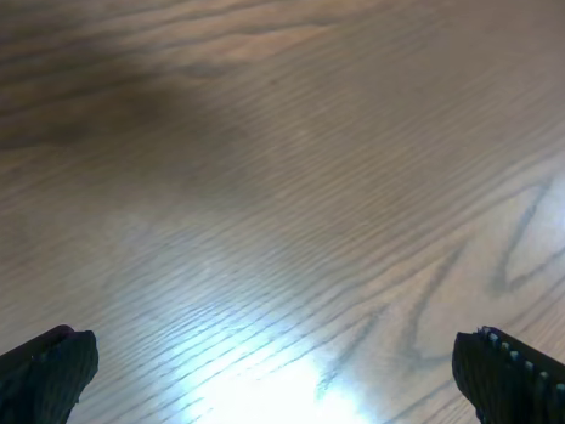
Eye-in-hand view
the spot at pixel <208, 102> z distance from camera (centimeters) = 23.2
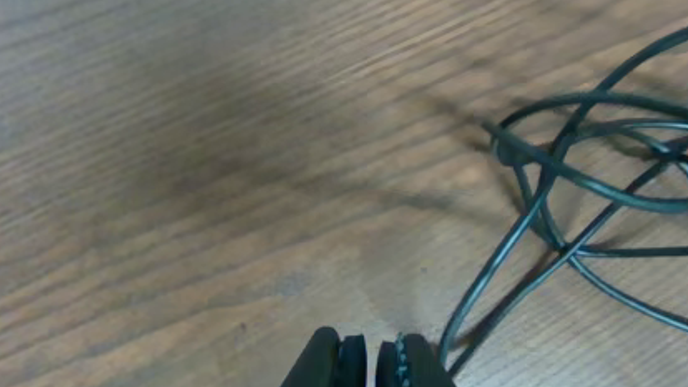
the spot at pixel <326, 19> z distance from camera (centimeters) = 30.8
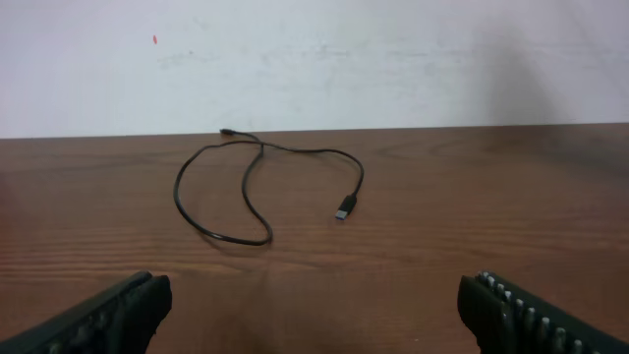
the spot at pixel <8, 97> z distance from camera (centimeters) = 54.0
